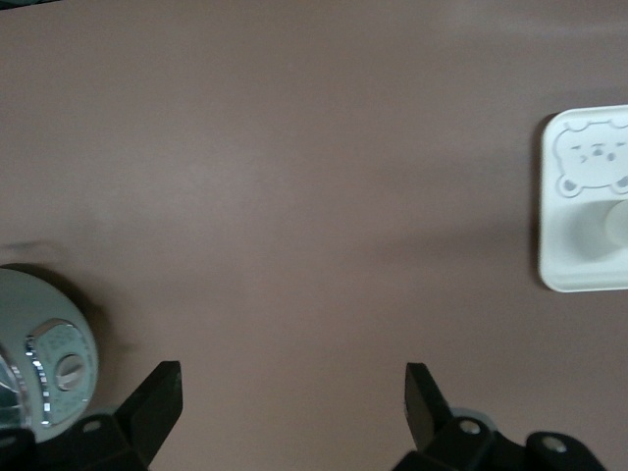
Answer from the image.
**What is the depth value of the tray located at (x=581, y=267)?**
47.4 cm

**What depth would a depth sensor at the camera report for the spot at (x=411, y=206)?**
47.8 cm

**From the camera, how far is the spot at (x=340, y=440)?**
53.4 cm

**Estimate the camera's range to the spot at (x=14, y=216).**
50.9 cm

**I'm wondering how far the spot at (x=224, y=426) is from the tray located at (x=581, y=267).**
52.5 cm

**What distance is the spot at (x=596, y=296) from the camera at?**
48.3 cm

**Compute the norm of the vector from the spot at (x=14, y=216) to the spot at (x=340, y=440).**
54.3 cm

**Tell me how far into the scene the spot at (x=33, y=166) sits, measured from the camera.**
49.7 cm

